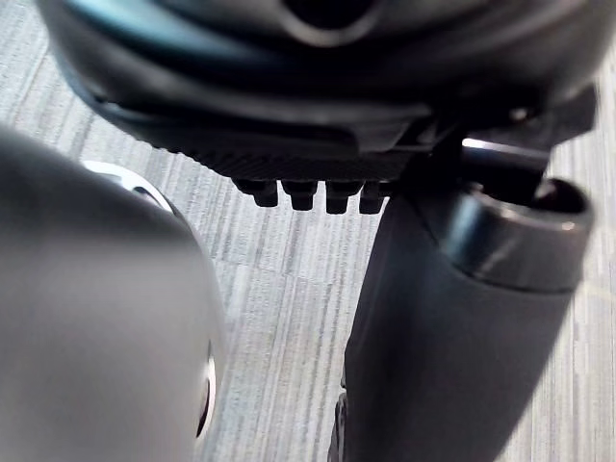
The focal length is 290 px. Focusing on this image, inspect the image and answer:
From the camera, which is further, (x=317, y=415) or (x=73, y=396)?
(x=317, y=415)

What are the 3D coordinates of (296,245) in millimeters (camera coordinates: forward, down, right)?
(582, 0, -46)

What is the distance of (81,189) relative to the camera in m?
0.11

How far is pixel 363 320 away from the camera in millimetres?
62

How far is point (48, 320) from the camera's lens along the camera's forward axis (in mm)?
82

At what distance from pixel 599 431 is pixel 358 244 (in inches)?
45.03

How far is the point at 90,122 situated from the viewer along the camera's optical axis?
464 mm

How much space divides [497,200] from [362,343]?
0.122 ft

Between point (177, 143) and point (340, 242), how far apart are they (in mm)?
579

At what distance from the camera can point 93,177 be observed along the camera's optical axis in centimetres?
13.6

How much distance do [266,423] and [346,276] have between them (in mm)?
313

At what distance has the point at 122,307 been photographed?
12.0 cm

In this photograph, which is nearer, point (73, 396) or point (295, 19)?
point (295, 19)

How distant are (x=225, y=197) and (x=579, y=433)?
4.262ft

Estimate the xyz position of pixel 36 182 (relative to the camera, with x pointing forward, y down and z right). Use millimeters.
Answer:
(92, -21, -92)

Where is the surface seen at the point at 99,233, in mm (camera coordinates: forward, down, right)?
(114, -5, -87)

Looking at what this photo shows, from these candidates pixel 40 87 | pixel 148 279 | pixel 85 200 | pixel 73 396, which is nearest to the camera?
pixel 73 396

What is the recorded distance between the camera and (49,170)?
102 millimetres

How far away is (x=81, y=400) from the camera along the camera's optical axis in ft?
0.30

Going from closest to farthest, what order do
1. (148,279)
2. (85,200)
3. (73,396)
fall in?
(73,396) → (85,200) → (148,279)

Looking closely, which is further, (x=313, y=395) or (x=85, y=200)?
(x=313, y=395)

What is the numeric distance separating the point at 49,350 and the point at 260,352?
0.48 metres

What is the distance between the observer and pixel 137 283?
4.52 inches
